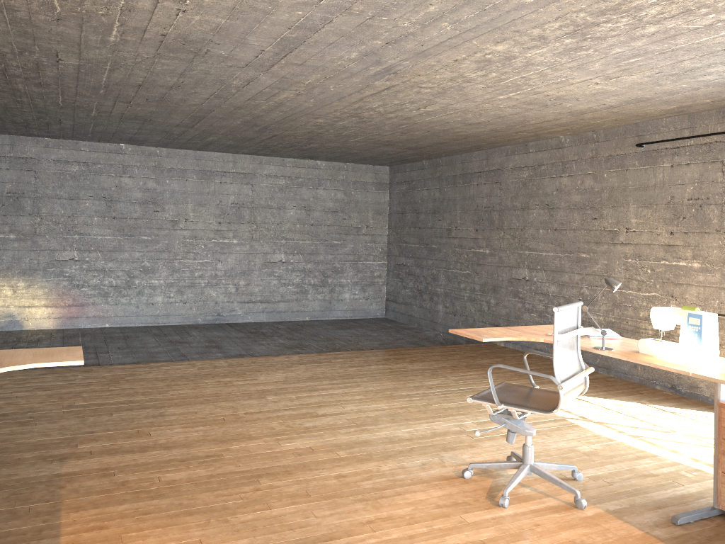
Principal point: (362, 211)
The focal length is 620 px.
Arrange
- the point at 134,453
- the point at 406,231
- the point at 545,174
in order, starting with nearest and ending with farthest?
the point at 134,453
the point at 545,174
the point at 406,231

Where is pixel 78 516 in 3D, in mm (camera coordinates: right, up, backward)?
(-1320, -1418, -2910)

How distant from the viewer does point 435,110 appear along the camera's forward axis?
228 inches

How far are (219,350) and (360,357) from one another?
5.73ft

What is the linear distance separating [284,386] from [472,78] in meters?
3.03

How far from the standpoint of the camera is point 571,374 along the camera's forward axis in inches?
130

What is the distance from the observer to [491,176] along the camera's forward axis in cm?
819

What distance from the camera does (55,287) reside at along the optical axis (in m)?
8.54

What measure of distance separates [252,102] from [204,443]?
9.91 ft

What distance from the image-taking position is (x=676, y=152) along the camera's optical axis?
18.7 feet

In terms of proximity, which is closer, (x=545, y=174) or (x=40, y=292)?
(x=545, y=174)

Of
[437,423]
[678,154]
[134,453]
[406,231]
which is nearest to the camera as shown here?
[134,453]

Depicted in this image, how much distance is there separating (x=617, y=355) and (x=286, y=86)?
3142 millimetres

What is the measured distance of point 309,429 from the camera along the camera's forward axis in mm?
4283

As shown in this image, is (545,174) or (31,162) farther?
(31,162)

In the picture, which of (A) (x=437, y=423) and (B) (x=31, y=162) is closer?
(A) (x=437, y=423)

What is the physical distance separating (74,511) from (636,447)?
338cm

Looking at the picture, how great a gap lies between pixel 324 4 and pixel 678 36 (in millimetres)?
1999

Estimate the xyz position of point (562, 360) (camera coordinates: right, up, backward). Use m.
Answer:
(1.05, -0.78, -3.27)

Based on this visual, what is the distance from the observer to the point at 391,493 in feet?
10.7

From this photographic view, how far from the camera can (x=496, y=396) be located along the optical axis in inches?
129

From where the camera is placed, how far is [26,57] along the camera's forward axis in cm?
438

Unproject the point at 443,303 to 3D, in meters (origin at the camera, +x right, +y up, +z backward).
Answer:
(1.18, -1.34, -9.08)
